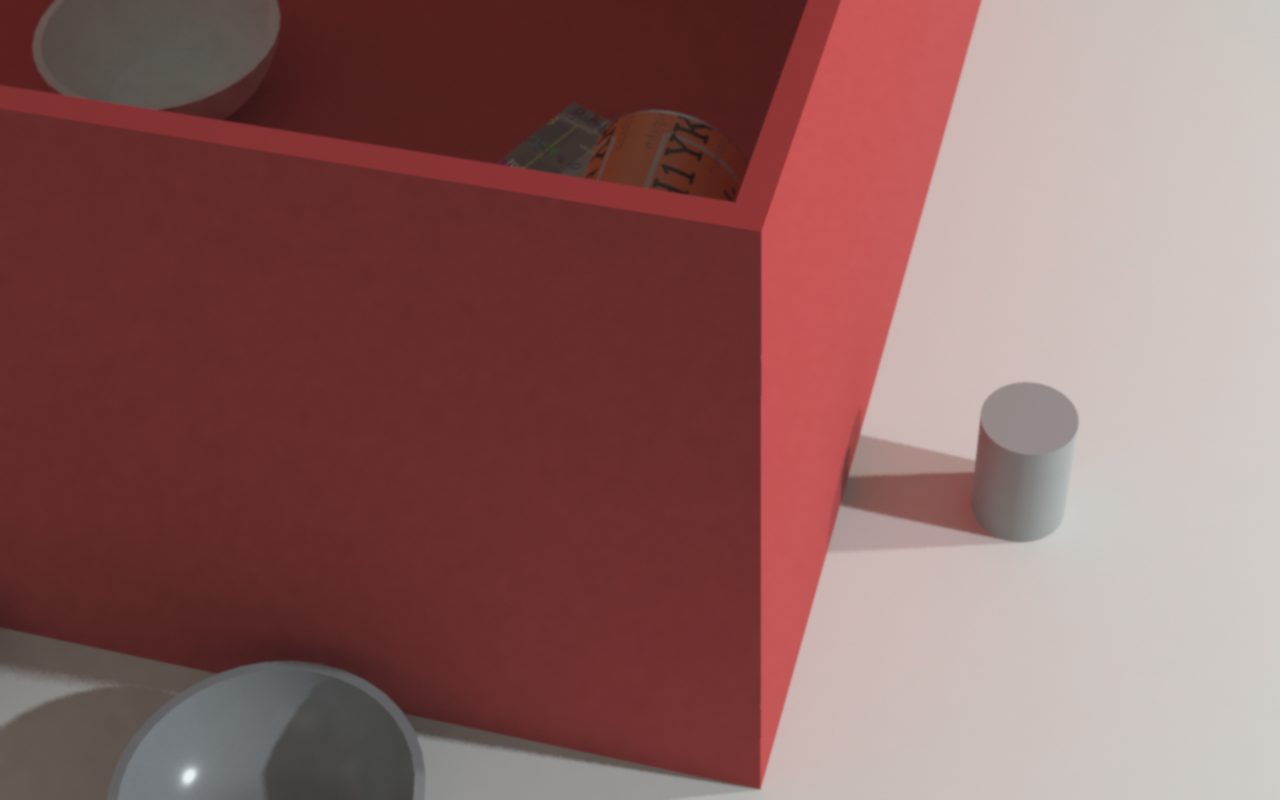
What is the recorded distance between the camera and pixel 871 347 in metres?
0.73

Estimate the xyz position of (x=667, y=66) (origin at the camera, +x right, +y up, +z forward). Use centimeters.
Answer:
(1.0, 12.6, 86.8)

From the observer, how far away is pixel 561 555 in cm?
59.9

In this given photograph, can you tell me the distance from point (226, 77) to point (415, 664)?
0.30 meters

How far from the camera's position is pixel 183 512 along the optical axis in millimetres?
632

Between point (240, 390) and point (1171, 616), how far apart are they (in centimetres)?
29.0

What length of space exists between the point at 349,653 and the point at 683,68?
30.2 cm

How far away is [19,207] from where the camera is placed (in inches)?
21.85

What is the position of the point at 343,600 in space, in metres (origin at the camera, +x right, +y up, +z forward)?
(-0.083, -0.056, 0.643)

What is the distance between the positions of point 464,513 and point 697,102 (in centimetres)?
29.9

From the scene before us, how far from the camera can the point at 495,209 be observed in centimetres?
51.1

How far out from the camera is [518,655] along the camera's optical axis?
2.098ft

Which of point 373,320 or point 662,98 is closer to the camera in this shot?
point 373,320

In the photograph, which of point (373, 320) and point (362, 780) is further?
point (362, 780)

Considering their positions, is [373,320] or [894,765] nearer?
[373,320]

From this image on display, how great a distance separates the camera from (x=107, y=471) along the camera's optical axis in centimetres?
62.8

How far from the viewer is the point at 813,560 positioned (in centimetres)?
68.3
